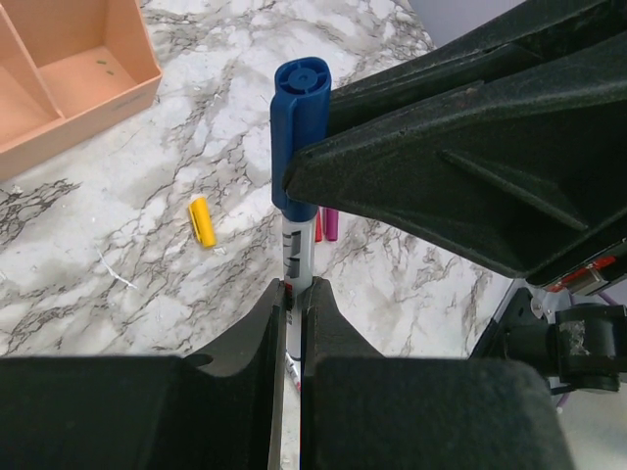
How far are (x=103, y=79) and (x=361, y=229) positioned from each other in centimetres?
27.6

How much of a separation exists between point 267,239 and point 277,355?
28.2 centimetres

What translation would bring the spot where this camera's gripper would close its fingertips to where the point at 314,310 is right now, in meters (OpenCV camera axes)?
(0.007, 0.001, -0.041)

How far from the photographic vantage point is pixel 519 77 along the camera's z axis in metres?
0.080

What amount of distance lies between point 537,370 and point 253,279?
354 mm

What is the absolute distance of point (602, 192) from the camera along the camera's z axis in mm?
97

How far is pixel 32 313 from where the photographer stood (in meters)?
0.248

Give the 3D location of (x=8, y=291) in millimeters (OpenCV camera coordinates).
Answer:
(-199, 33, 245)

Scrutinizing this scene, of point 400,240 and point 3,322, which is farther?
point 400,240

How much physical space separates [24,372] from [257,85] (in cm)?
40.0

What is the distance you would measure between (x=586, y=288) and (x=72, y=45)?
1.180 feet

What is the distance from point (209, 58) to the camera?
0.371 metres

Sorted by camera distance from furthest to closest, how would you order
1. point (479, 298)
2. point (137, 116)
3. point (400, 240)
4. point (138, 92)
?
point (479, 298) > point (400, 240) > point (137, 116) > point (138, 92)

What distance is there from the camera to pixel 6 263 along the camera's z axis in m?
0.248

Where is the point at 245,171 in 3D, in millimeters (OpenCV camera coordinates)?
(-67, -64, 361)

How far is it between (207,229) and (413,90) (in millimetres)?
255

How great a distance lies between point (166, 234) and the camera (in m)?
0.307

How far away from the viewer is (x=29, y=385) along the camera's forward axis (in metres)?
0.032

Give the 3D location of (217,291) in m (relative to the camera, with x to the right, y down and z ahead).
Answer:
(-0.082, 0.042, 0.318)

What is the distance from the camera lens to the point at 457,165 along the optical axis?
3.63 inches

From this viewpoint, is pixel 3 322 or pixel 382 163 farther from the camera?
pixel 3 322

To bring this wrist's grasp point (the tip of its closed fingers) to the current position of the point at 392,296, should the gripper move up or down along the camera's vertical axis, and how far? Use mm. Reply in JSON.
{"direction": "down", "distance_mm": 43}

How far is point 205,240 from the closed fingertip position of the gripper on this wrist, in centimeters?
18.7

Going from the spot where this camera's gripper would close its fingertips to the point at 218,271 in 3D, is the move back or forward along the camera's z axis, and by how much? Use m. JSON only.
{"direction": "forward", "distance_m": 0.174}

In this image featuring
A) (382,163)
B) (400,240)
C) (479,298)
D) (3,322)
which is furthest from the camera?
(479,298)

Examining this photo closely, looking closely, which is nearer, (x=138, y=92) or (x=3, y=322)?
(x=3, y=322)

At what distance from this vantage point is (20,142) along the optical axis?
0.764 feet
